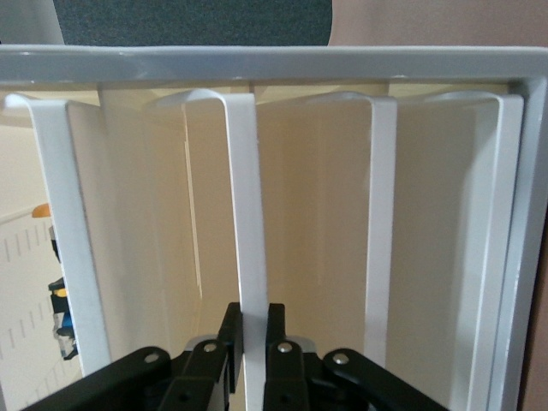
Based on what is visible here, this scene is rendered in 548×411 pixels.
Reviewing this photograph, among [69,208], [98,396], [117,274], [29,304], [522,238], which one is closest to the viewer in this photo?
[98,396]

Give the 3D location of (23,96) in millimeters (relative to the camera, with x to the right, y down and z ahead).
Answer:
(-94, -42, 123)

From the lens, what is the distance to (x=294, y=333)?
235mm

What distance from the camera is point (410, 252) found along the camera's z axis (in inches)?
9.29

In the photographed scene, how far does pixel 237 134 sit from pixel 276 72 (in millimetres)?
30

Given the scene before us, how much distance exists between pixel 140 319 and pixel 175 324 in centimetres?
6.0

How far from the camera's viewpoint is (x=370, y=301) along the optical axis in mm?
169

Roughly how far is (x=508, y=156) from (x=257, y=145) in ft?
0.43

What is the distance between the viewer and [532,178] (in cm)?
16.4

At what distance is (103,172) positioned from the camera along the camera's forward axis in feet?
0.46

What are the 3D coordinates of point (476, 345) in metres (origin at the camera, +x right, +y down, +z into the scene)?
(0.115, 0.079, 0.190)

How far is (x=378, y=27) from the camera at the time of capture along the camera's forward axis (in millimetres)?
353

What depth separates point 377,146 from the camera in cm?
15.4

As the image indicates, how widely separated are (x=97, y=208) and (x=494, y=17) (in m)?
0.25

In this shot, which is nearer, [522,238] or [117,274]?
[117,274]

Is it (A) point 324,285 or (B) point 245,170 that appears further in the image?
(A) point 324,285

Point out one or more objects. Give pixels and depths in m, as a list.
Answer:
- drawer (248, 256): 0.138 m

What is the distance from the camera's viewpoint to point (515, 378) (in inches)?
7.39
